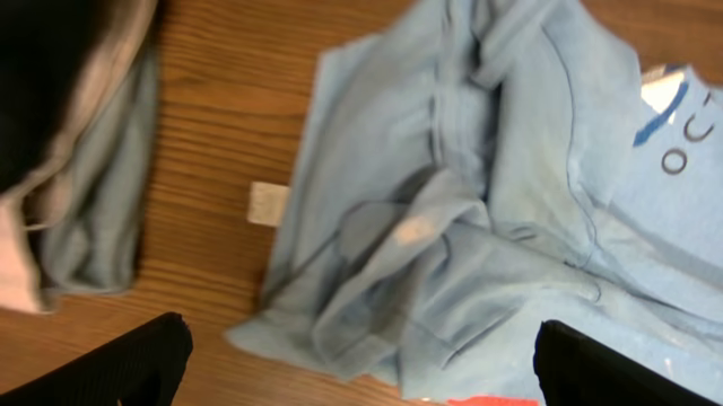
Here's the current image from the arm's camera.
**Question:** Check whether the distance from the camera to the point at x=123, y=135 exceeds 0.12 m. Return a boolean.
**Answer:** true

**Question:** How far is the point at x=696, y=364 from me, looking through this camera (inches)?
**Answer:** 8.7 in

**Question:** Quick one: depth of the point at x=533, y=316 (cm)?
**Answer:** 21.3 cm

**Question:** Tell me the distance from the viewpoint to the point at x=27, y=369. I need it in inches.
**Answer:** 10.2 in

